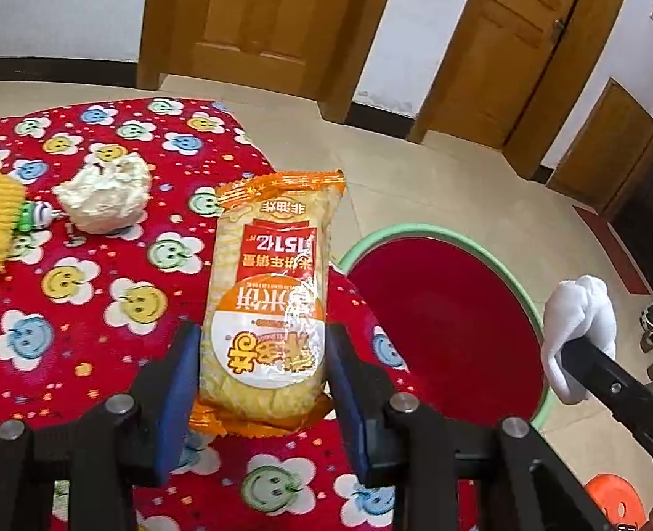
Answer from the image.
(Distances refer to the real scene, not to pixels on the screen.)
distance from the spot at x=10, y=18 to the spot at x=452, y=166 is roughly 2.3 m
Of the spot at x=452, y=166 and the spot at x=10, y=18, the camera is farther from the spot at x=452, y=166.
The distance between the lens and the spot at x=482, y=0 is 1.3 m.
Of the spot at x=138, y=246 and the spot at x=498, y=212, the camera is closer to the spot at x=138, y=246.
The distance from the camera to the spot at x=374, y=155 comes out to 1.6 m.
